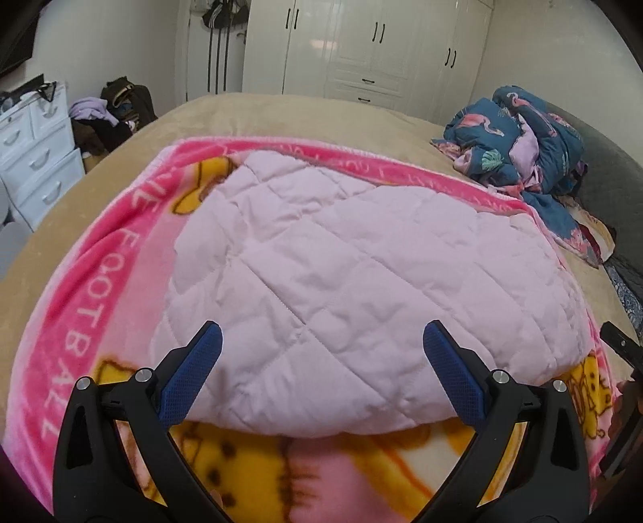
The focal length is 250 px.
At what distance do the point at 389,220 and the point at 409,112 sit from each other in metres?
2.57

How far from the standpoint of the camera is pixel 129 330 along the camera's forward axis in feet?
0.62

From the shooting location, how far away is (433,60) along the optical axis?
1.70 m

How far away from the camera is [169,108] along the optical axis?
217.3 cm

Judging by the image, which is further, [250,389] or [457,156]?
[457,156]

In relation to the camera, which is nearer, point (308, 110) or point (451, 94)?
point (308, 110)

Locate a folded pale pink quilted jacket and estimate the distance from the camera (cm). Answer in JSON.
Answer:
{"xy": [342, 282], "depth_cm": 17.1}

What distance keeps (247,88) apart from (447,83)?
2.03m

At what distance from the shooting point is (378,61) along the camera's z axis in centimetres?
176.1

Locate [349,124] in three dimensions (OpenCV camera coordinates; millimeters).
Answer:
(110, -512, 866)

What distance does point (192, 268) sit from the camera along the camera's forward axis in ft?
0.51

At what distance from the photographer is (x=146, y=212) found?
31.1 centimetres

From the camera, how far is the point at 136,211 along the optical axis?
0.980ft

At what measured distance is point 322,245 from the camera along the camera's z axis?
0.19 meters

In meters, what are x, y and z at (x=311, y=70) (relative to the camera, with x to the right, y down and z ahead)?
(-0.092, -1.716, 1.821)

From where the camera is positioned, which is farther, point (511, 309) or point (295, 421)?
point (511, 309)

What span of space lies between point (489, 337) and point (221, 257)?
8.25 inches

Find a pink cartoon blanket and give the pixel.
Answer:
(80, 322)

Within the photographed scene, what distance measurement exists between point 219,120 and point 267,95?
61.9 cm
